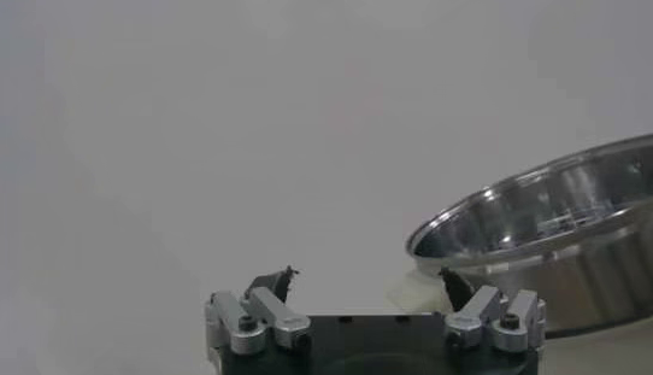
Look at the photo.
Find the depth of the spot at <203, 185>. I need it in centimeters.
around 65.5 cm

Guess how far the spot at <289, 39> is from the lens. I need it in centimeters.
around 65.6 cm

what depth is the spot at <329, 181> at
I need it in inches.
around 26.5 in

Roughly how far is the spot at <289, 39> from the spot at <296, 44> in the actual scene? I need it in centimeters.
around 1.4 cm

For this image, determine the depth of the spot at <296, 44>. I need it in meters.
around 0.657 m

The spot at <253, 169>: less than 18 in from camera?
nope

